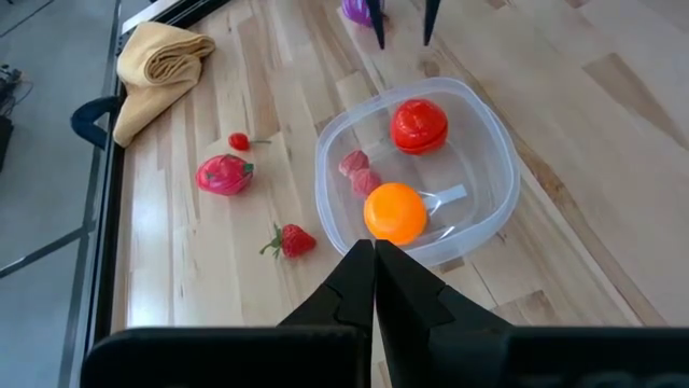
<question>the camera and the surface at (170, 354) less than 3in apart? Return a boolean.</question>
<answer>true</answer>
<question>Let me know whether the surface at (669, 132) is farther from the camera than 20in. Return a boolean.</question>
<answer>false</answer>
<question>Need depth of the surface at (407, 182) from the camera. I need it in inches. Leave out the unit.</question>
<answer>13.5</answer>
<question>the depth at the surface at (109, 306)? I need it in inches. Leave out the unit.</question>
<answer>16.3</answer>
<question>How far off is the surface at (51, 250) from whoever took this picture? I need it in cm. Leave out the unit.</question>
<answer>205.1</answer>
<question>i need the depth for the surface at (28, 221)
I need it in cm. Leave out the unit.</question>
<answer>228.5</answer>
